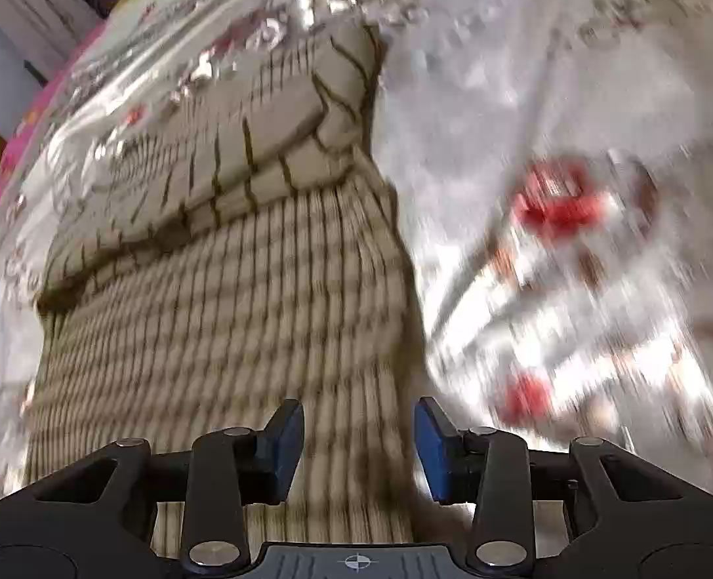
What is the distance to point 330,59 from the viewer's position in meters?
0.32

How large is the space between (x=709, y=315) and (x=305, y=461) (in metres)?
0.17

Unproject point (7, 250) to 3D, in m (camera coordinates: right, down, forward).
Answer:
(-0.481, -0.054, 0.550)

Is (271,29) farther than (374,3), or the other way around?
(271,29)

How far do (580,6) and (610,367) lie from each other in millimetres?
233

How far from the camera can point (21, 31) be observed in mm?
1763

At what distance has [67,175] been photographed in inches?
22.16

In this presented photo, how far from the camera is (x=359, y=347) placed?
0.705 feet

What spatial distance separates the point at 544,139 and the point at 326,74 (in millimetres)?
164

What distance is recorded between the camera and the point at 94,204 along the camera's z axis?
448 mm

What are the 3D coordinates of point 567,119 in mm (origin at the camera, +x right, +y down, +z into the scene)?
(108, -87, 225)

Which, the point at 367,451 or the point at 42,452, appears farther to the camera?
the point at 42,452

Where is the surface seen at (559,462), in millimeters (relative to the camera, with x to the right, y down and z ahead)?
(38, 33, 83)

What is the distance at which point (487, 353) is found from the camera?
19.7 centimetres

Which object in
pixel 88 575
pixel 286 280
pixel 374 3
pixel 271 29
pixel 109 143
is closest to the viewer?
pixel 88 575

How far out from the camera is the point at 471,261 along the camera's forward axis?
224 mm

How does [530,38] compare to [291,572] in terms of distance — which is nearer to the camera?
[291,572]

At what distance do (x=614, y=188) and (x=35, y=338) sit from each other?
49.2cm

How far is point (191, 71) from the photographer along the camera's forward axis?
1.735ft

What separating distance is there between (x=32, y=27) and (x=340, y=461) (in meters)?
2.62

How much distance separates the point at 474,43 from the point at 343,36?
0.328 feet

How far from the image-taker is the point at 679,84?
0.630 ft

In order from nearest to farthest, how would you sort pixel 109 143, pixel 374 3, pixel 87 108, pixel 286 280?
pixel 286 280 → pixel 374 3 → pixel 109 143 → pixel 87 108
